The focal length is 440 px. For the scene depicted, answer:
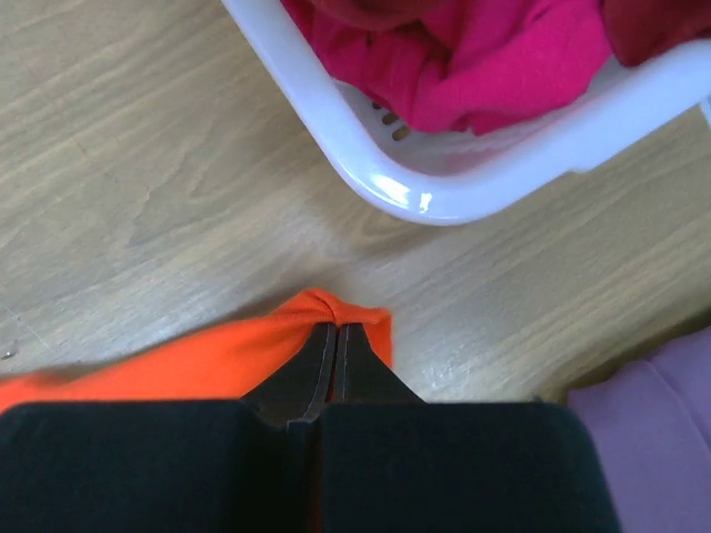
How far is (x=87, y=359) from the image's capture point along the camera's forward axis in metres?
0.218

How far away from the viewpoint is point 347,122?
0.122m

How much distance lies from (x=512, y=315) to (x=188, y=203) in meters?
0.180

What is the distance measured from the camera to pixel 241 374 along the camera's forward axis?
18.7cm

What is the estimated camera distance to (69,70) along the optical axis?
21.6 centimetres

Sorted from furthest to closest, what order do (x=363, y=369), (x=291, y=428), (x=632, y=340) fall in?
1. (x=632, y=340)
2. (x=363, y=369)
3. (x=291, y=428)

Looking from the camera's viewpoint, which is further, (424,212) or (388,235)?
(388,235)

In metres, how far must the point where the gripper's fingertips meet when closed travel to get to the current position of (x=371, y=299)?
0.081

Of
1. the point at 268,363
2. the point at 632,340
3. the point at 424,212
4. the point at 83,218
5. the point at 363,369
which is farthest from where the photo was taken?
the point at 632,340

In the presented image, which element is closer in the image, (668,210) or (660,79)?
(660,79)

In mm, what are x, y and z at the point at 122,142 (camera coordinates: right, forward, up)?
(-119, 219, 64)

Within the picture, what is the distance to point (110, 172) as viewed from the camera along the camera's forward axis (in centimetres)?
21.8

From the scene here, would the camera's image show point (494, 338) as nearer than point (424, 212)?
No

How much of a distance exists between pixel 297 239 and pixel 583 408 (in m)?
0.167

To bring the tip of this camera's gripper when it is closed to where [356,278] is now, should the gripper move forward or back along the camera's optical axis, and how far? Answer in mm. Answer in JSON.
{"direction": "forward", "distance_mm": 80}

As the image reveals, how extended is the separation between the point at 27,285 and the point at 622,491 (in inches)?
11.92

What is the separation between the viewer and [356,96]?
0.213m

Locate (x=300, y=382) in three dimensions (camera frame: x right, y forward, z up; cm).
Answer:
(-1.2, 8.9, -2.3)

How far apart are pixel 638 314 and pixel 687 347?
28 millimetres

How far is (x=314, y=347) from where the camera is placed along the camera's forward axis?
11.2 centimetres

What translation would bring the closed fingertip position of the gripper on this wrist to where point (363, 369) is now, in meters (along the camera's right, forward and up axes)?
(0.007, -0.053, -0.002)

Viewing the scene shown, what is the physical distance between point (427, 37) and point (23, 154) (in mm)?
202

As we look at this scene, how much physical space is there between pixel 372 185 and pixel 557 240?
0.155m

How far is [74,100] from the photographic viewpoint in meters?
0.217

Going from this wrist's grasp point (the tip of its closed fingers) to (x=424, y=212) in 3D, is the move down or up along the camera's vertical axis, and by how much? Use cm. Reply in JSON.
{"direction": "up", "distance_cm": 3.6}

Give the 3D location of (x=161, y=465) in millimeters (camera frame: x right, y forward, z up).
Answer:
(-14, 31, -14)

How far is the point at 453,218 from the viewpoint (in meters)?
0.126
